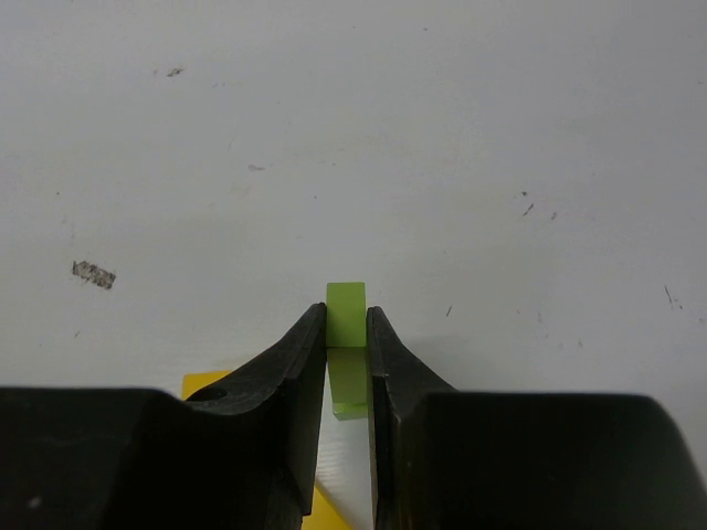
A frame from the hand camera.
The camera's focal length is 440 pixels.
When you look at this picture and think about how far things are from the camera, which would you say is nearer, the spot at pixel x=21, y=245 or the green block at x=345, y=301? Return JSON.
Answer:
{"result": "green block at x=345, y=301"}
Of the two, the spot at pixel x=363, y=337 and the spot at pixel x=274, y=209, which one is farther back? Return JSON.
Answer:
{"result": "spot at pixel x=274, y=209"}
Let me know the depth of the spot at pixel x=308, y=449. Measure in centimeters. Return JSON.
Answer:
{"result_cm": 9.9}
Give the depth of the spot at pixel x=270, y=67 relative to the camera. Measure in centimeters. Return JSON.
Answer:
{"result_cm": 32.1}
